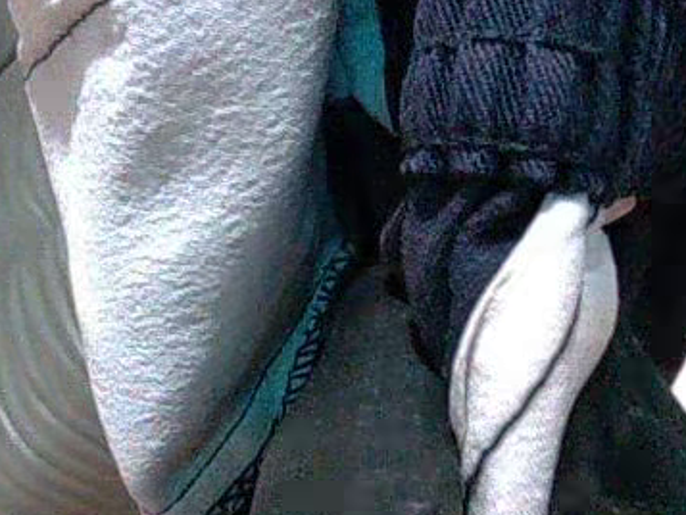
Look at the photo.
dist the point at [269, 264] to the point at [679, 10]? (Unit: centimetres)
4.6 cm
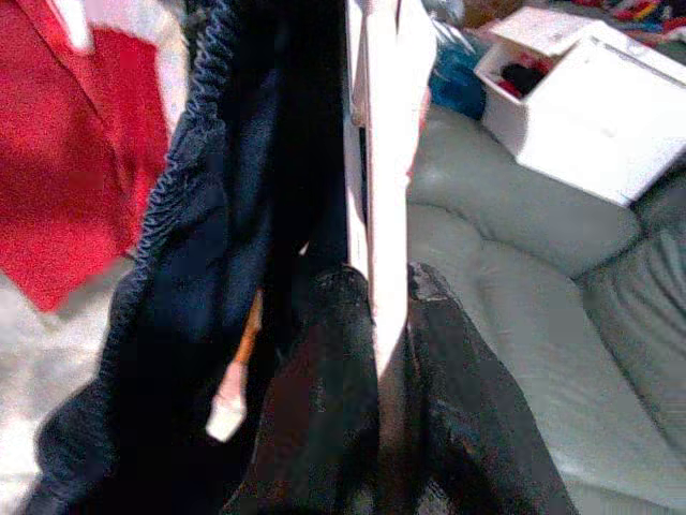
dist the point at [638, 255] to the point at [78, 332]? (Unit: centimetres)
118.1 cm
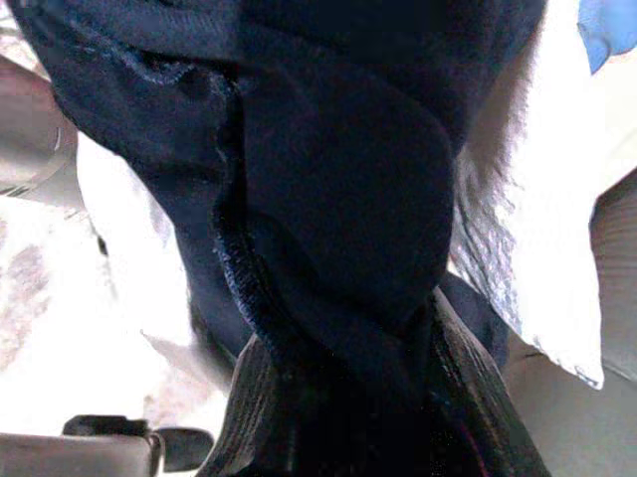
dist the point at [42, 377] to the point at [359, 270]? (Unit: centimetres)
80.9 cm
